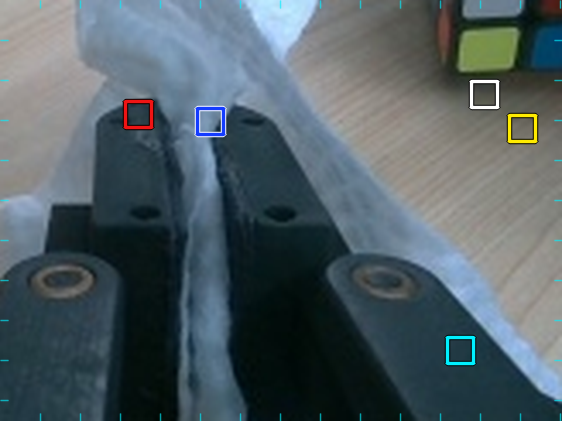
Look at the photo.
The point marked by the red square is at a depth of 10.4 cm.
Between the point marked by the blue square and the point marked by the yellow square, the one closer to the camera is the point marked by the blue square.
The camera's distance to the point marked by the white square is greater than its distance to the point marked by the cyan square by 17.3 cm.
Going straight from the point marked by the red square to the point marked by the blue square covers 1.0 cm.
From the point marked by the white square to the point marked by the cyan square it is 18.5 cm.
